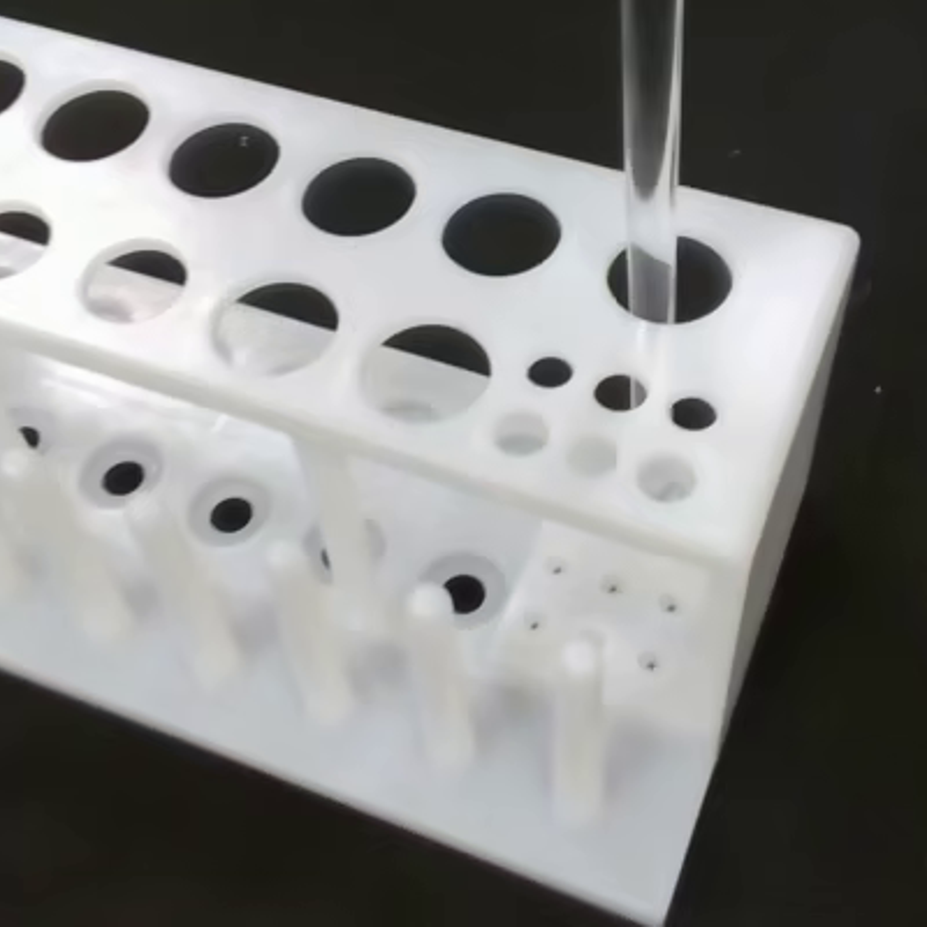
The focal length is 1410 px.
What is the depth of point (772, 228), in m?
0.248
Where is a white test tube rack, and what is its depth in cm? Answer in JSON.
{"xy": [307, 418], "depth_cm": 23.1}
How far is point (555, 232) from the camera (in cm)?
26.0
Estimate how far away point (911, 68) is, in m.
0.392
